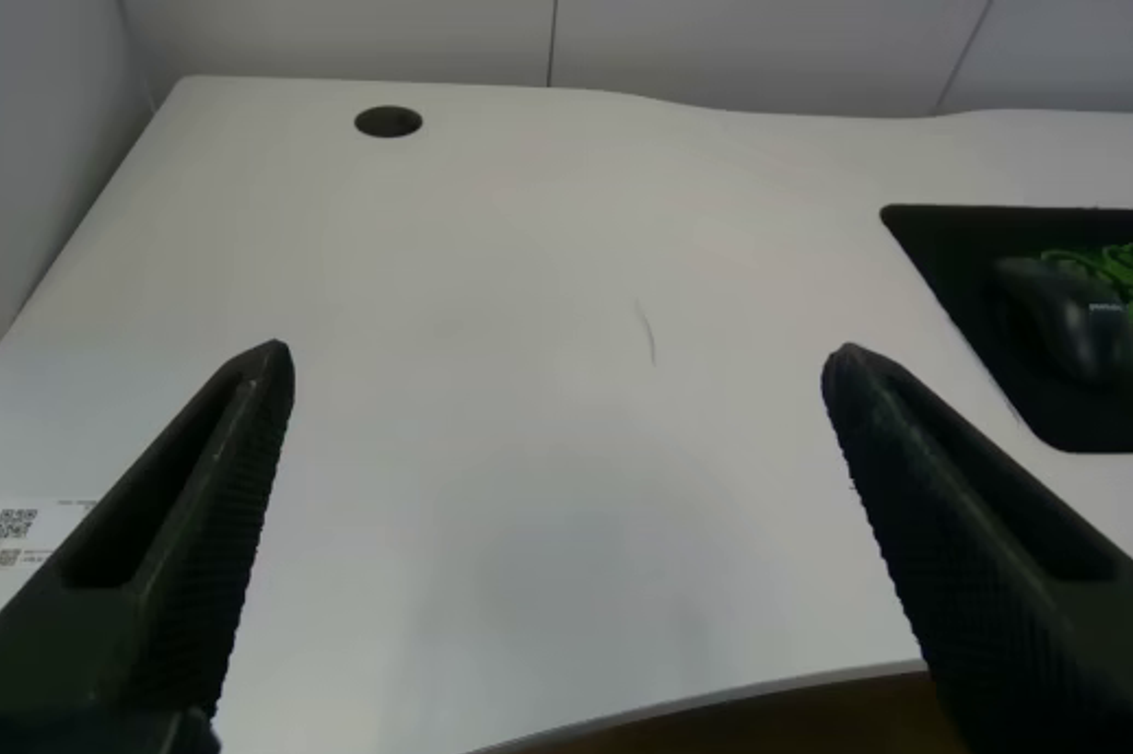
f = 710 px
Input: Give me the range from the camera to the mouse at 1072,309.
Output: I'd estimate 43.2 centimeters.
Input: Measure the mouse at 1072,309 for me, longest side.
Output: Somewhere around 9.6 centimeters.
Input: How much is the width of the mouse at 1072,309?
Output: Looks like 5.1 centimeters.
